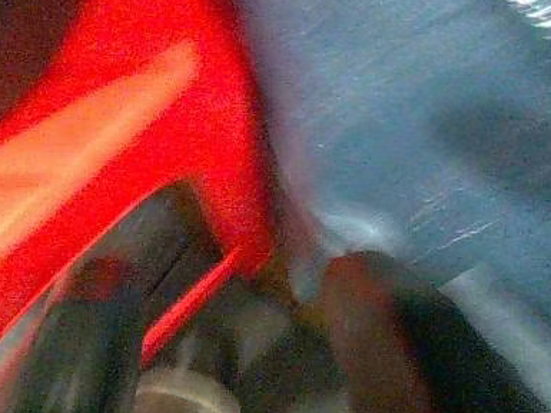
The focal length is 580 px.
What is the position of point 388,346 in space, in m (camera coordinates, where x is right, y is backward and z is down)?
(0.014, -0.075, 0.018)

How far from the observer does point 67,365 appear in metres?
0.063

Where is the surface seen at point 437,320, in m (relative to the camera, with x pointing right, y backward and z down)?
(0.020, -0.074, 0.014)

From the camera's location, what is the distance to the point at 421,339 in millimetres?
71

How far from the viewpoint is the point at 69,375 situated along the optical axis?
2.44 inches

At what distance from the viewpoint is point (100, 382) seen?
6.4 centimetres

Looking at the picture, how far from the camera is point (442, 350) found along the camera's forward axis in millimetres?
69

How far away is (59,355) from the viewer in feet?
0.209

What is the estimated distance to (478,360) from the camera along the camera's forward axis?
6.8 cm

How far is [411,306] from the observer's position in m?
0.076

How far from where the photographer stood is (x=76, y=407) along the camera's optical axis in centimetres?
6.0
